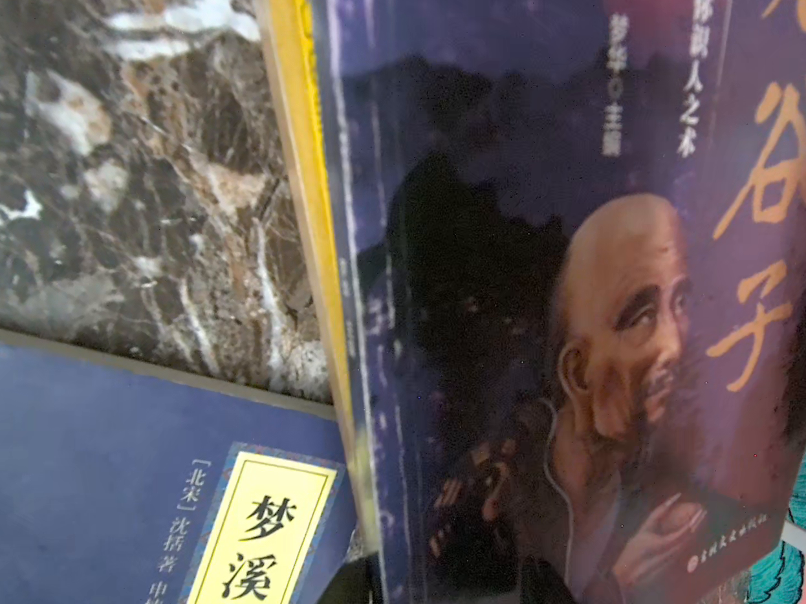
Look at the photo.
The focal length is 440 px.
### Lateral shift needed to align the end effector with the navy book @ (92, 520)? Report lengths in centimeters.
The left/right gap between the gripper fingers and the navy book @ (92, 520) measures 9.0 cm left.

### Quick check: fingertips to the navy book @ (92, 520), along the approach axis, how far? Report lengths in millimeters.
The approach depth from the fingertips to the navy book @ (92, 520) is about 20 mm.

